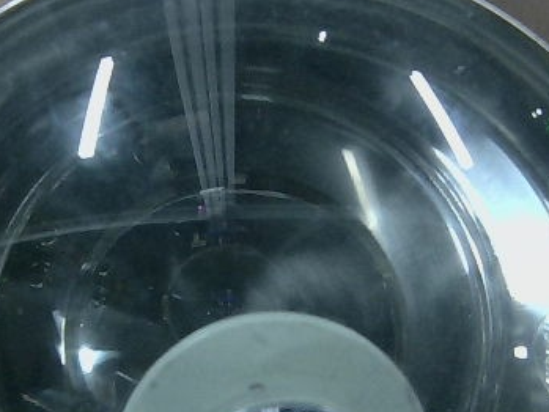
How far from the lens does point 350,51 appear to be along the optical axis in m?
0.207

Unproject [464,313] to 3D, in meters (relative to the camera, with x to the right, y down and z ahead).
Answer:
(0.062, 0.035, 0.239)

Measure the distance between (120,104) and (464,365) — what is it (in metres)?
0.138

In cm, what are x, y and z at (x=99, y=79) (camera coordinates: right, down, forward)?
(-5.0, -3.6, 20.8)

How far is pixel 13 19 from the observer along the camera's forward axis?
0.188 m

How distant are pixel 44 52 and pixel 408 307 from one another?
0.464ft

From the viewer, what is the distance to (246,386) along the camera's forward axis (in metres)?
0.156

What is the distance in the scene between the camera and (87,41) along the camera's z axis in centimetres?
19.9

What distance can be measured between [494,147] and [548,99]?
0.79 inches

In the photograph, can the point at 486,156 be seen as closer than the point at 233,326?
No

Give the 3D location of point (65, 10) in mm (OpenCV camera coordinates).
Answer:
(-55, -51, 191)

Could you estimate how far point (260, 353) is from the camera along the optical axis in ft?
0.518

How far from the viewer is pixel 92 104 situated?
212 mm

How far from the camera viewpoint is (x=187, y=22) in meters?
0.202

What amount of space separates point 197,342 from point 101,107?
8.7cm

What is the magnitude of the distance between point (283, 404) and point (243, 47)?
0.109 meters

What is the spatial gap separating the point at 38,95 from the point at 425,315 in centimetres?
14.2

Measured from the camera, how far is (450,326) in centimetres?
24.2

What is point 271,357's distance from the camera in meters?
0.158
